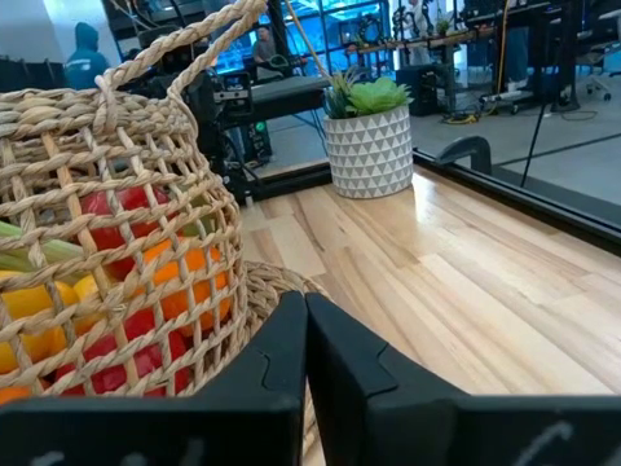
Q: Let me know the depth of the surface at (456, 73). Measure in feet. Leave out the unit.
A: 15.3
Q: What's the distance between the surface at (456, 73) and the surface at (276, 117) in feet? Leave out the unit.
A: 13.9
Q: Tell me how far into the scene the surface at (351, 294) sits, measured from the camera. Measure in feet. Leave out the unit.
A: 1.4
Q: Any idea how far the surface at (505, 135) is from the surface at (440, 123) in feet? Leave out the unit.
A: 2.7
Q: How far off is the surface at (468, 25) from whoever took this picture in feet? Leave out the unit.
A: 14.6
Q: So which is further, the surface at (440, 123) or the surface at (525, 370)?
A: surface at (440, 123)
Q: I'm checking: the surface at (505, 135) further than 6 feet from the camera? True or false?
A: True
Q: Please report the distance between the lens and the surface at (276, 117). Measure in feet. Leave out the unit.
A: 3.4
